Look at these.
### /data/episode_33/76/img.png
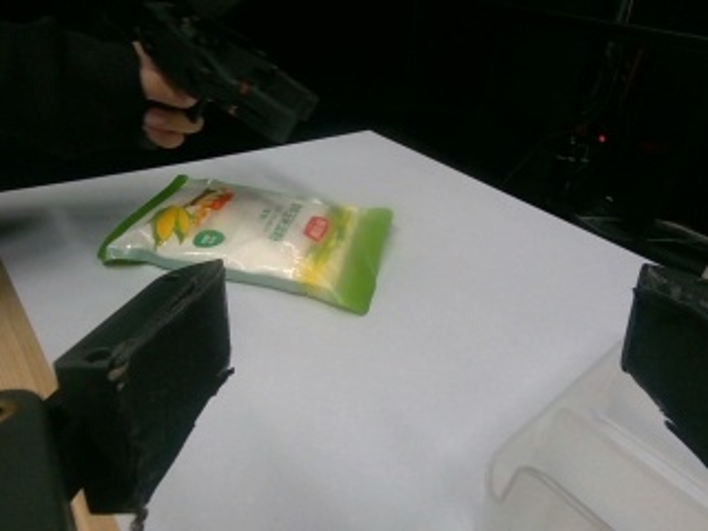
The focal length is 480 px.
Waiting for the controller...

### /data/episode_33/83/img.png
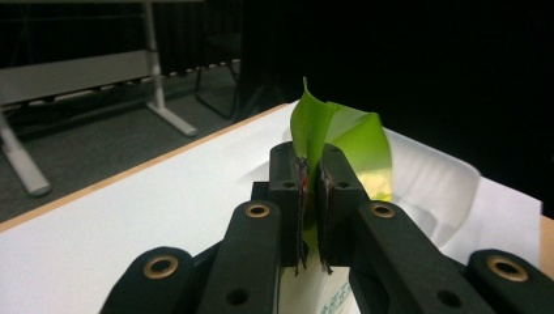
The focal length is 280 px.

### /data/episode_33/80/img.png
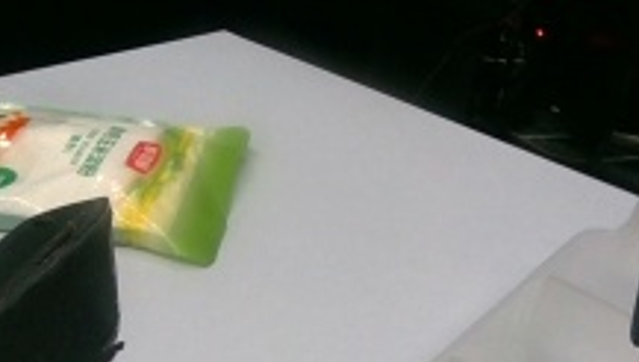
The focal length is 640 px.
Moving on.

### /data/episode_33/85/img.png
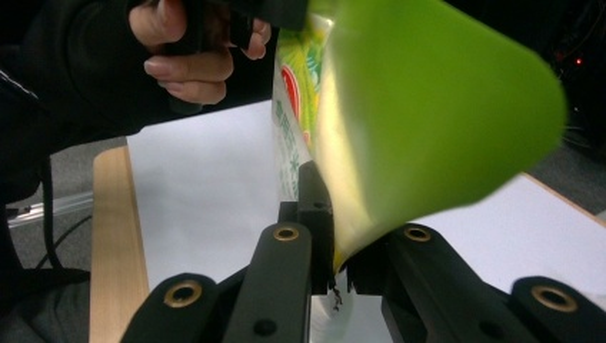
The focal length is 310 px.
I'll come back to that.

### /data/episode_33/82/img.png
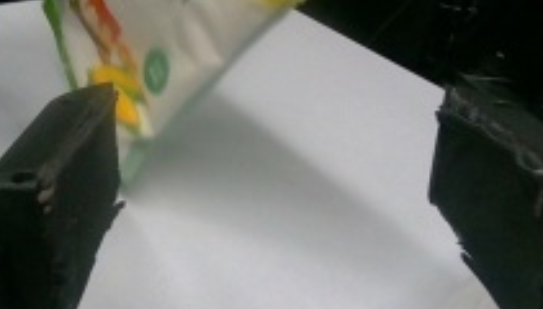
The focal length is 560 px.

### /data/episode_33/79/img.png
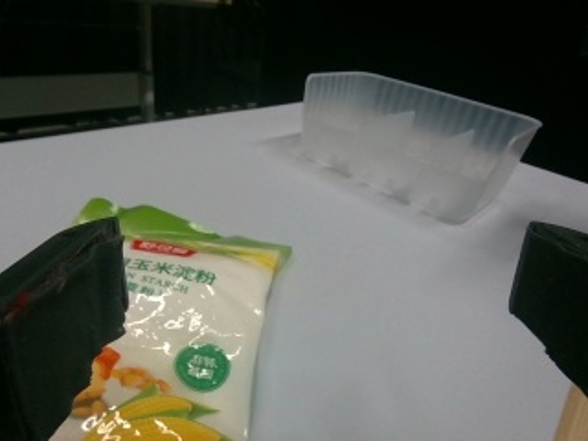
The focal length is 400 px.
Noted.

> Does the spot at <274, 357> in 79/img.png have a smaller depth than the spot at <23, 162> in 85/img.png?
yes
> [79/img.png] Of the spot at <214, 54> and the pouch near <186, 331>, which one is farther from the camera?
spot at <214, 54>
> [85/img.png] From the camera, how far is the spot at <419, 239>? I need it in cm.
7.4
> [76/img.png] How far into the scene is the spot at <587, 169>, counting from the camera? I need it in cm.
200.9
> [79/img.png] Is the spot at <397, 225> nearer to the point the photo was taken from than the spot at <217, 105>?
yes
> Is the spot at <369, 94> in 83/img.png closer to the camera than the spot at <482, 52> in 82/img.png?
yes
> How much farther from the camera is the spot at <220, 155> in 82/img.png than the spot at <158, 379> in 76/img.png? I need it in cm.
34.5
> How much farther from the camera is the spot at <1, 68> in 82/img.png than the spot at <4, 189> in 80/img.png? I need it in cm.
7.6
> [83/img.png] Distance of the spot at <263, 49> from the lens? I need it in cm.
146.0
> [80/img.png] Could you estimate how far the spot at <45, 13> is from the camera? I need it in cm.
102.3
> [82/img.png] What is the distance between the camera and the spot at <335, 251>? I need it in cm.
36.0
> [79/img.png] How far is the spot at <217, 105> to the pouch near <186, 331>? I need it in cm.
274.4
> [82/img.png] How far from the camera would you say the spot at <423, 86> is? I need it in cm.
56.6
